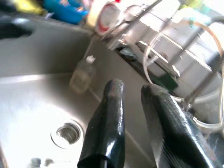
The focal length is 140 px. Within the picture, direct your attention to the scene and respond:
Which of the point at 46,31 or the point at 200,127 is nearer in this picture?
the point at 200,127

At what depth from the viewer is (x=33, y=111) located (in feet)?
1.412

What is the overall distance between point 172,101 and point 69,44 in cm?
52.0

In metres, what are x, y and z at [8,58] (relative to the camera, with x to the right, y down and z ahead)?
(-0.304, -0.071, 0.409)

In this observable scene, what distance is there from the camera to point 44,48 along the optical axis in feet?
1.533

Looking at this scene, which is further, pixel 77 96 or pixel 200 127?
pixel 77 96

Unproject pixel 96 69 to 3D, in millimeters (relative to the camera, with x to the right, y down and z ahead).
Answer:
(-70, -54, 600)

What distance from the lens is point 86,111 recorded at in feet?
1.765

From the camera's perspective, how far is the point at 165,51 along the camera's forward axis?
0.468m

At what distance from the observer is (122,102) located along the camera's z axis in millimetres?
75

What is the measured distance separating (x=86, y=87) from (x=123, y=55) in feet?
0.666

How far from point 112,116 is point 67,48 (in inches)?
20.50

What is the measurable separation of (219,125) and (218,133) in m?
0.070

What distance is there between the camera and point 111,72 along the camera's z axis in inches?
21.80

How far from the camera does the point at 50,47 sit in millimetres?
479

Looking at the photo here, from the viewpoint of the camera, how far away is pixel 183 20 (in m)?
0.403
